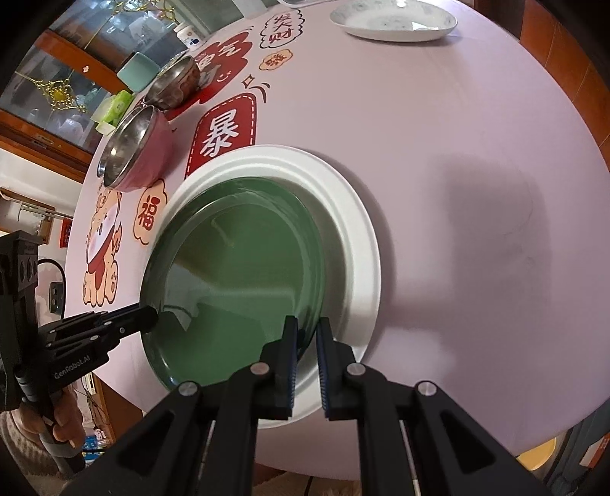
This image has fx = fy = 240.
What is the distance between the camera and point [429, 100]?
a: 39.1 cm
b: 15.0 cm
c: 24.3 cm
b
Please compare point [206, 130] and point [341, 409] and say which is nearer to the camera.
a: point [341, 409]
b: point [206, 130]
a
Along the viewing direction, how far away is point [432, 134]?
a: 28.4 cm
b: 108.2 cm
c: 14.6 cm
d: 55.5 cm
c
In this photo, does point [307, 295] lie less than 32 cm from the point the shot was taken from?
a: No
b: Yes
b
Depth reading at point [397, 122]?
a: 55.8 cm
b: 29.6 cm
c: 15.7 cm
c
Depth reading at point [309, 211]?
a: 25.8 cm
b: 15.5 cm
b
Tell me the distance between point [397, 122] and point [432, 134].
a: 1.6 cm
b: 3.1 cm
b
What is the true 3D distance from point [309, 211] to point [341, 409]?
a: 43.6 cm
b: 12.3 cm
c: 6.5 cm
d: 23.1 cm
b
